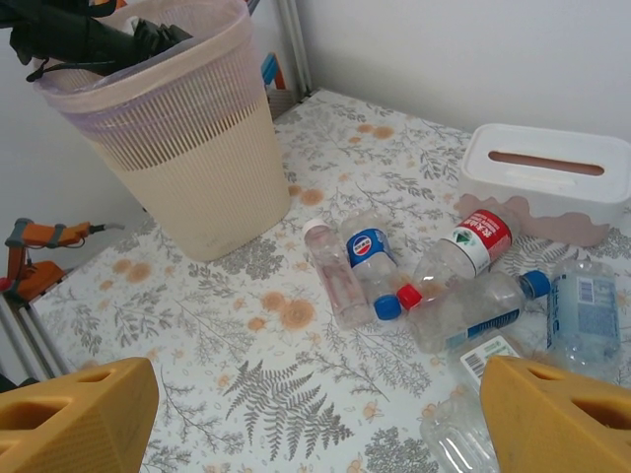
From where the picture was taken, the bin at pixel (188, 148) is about 17.9 in away.
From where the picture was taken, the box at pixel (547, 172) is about 18.8 in away.
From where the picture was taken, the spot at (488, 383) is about 3.6 in away.
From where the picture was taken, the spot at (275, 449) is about 16.2 in away.
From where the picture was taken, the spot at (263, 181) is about 22.1 in away.
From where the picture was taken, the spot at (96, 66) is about 16.2 in away.
